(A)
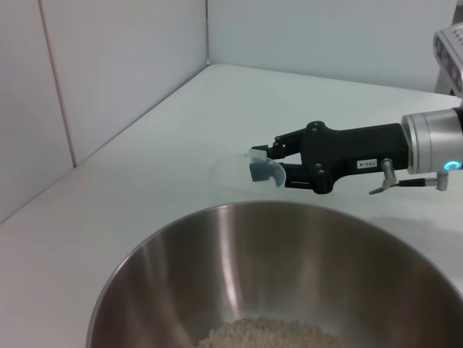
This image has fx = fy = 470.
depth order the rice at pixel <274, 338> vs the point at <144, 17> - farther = The point at <144, 17>
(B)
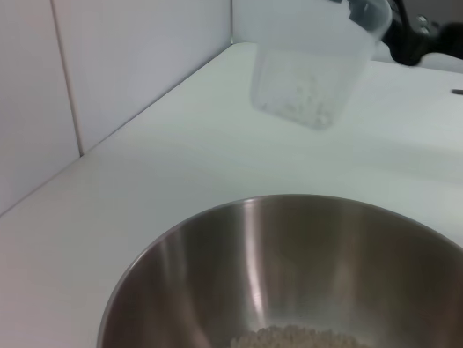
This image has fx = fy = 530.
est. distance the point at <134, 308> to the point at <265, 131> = 352 mm
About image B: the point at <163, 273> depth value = 338 mm
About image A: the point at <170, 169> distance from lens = 567 mm
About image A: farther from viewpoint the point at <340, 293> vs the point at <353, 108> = The point at <353, 108>
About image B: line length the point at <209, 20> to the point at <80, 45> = 288 mm
